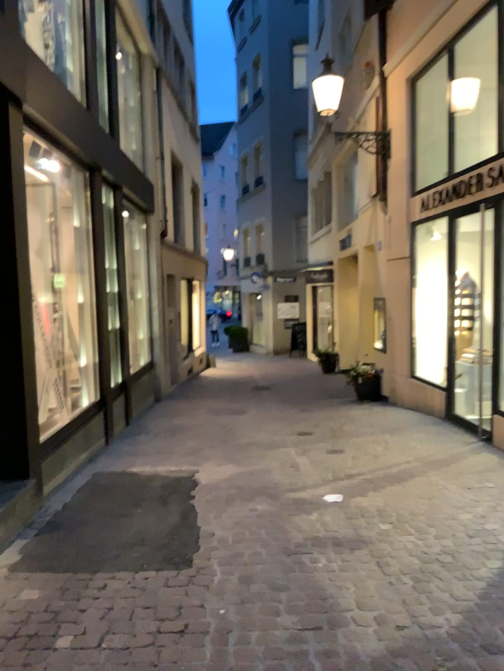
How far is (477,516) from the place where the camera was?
3.81 meters

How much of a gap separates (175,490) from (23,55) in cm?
326

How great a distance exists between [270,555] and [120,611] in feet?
3.04

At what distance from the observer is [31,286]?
13.0ft

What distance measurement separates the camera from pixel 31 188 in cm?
406

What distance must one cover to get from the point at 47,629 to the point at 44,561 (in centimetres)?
78

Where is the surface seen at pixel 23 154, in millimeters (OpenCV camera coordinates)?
(-1550, -1185, 3854)

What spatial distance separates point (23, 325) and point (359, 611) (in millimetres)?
2755

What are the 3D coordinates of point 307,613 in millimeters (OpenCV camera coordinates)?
(259, 1317, 2605)

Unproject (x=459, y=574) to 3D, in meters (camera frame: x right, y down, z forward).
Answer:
(1.10, 1.29, 2.97)

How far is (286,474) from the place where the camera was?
15.8ft

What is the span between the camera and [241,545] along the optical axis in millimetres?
3369

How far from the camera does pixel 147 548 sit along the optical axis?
338cm

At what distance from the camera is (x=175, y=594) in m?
2.79

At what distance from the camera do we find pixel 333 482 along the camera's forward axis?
4.61 meters

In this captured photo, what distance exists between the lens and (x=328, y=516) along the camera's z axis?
12.6 feet
